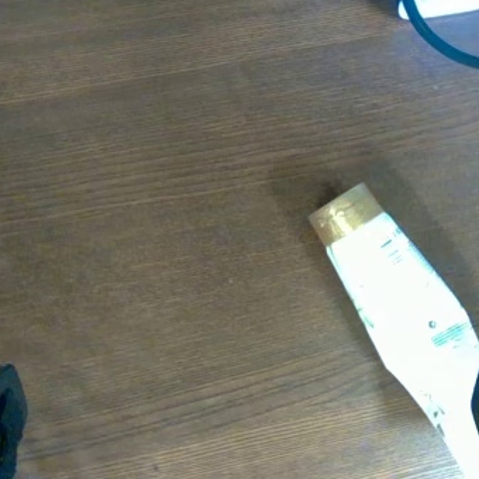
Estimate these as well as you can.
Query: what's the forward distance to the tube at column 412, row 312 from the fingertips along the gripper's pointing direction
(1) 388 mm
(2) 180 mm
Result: (2) 180 mm
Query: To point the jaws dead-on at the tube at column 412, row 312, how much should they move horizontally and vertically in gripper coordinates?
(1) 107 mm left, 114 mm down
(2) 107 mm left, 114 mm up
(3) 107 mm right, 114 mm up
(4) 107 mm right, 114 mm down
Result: (4) 107 mm right, 114 mm down
